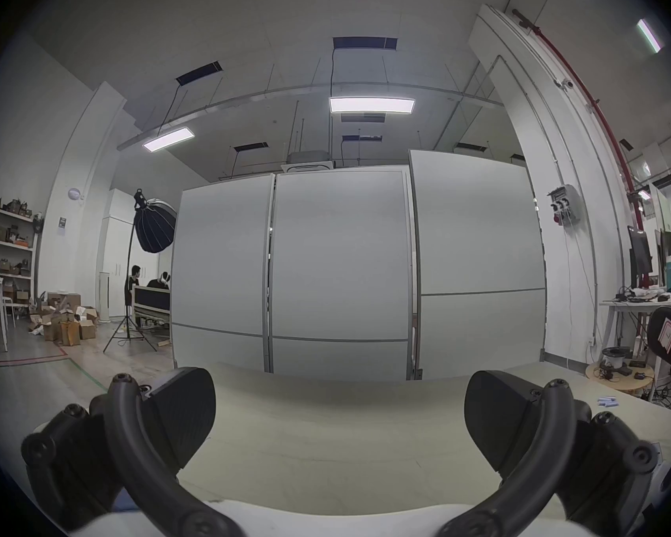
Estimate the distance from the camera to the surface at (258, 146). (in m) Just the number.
6.61
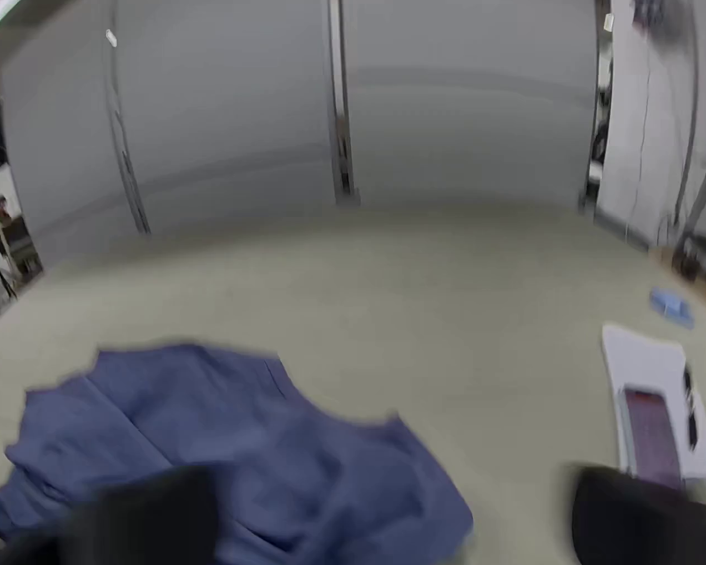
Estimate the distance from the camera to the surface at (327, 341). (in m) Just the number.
0.39
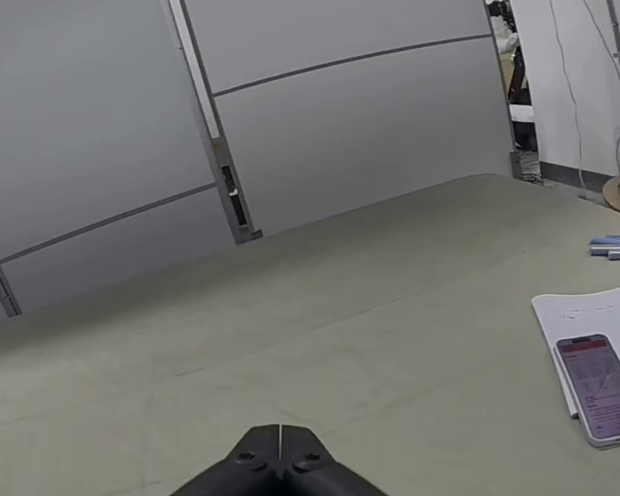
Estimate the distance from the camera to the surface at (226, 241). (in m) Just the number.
1.57
